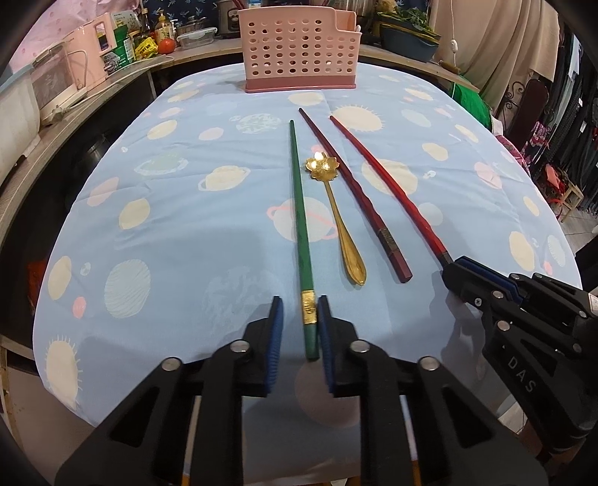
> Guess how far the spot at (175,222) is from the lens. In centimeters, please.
16.0
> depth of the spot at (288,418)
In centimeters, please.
9.3
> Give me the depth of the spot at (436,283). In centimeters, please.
13.6
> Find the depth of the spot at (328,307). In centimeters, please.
10.9
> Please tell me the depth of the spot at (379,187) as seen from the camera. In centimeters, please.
18.3
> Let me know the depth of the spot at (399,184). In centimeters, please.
18.6
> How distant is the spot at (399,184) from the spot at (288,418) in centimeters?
19.4
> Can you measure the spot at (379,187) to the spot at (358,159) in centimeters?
4.1
